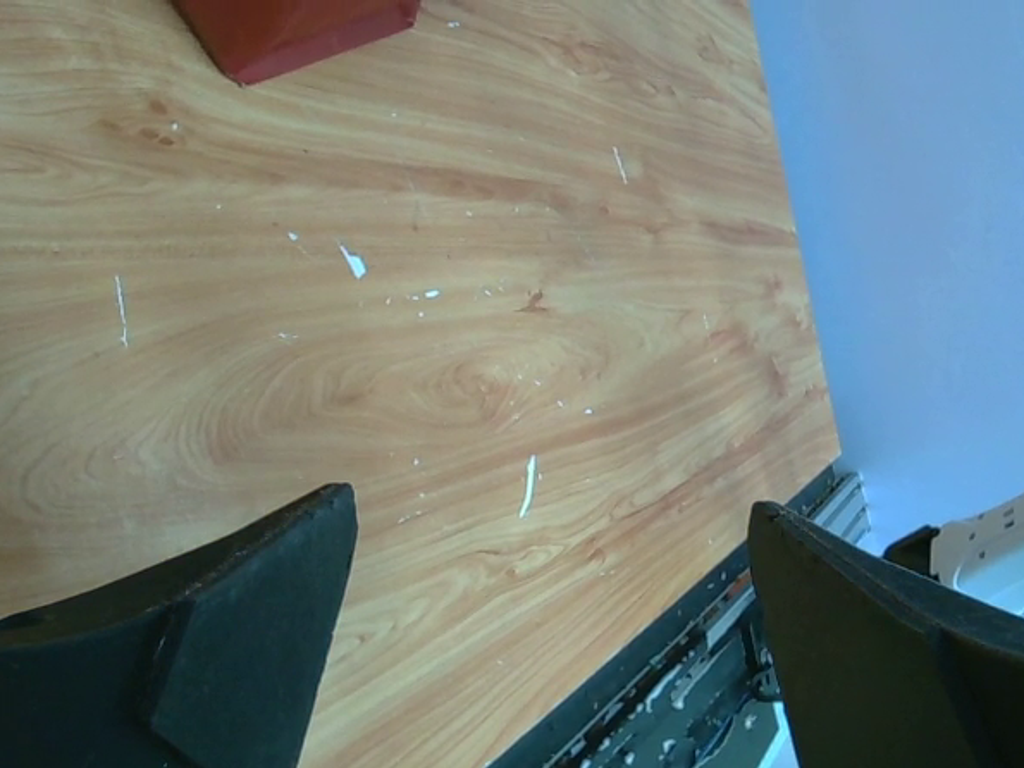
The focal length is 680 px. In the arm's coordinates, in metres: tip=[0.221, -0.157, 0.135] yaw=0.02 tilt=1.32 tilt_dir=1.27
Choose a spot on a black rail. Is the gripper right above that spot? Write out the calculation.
Black rail: pixel (677, 691)
Where the gripper would land: (259, 537)
Gap right in the picture ≈ 0.296 m
Gap up in the picture ≈ -0.066 m
Picture right, in the arm's axes = (cos(yaw), sin(yaw)) = (cos(0.02), sin(0.02)) = (1.000, 0.020)
Picture up, in the arm's axes = (-sin(yaw), cos(yaw)) = (-0.020, 1.000)
Move = gap right × picture right + gap up × picture up = 0.296 × (1.000, 0.020) + (-0.066) × (-0.020, 1.000) = (0.297, -0.060) m
Target = tip + move = (0.221, -0.157) + (0.297, -0.060) = (0.518, -0.217) m
Length of the move = √(0.297² + (-0.060)²) = 0.303 m
Lined up (within 0.02 m)? 0.303 ≥ 0.02, so no
